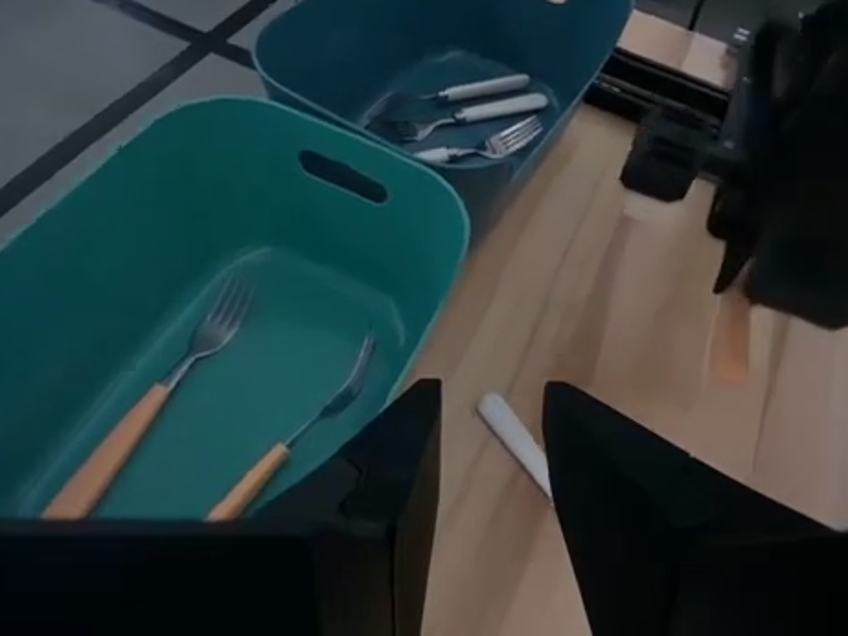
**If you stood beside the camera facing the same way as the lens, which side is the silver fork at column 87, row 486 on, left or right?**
left

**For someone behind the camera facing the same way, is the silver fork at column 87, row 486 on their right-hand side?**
no

